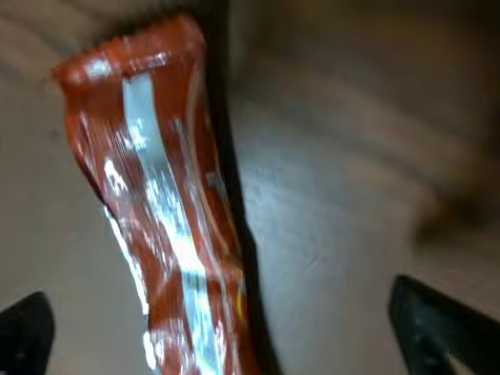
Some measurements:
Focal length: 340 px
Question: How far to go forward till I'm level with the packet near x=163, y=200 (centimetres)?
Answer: 1.8 centimetres

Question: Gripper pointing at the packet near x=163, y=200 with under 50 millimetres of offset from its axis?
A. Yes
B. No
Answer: A.

